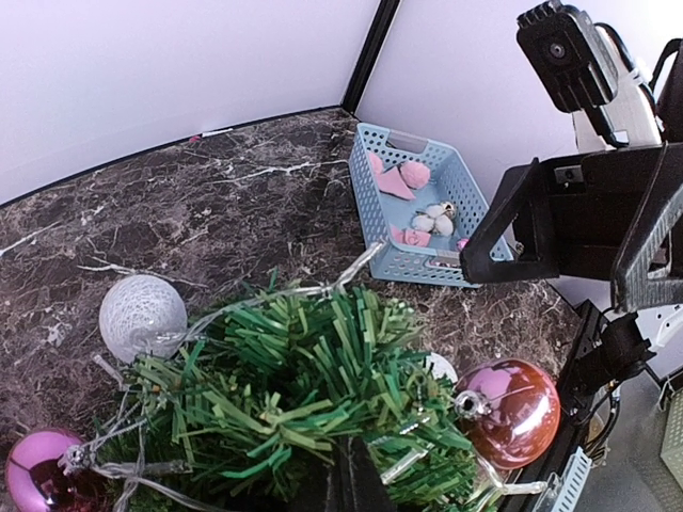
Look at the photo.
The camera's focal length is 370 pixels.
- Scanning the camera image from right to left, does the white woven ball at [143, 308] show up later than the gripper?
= yes
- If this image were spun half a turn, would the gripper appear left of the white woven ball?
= yes
